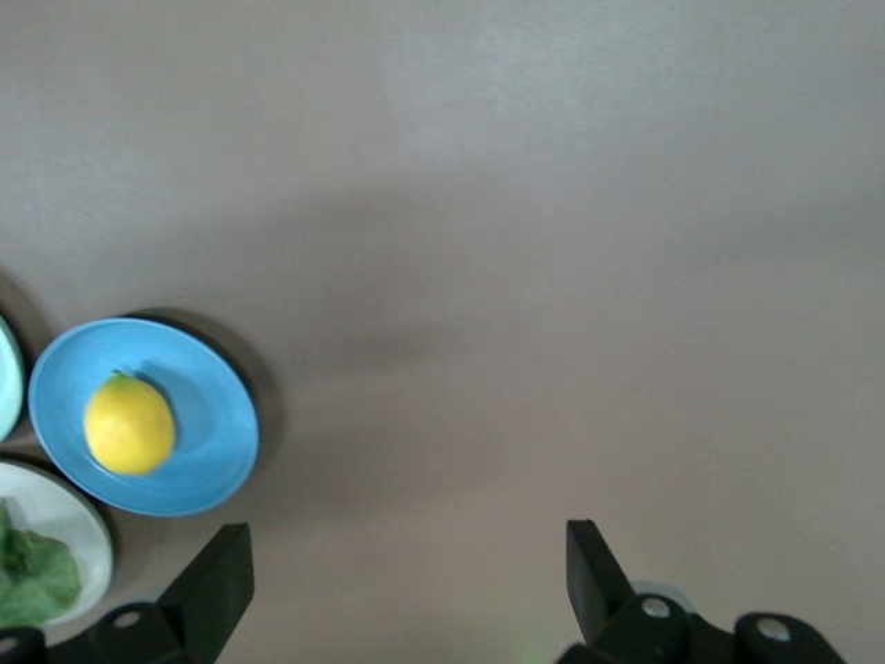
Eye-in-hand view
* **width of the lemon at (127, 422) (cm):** 8
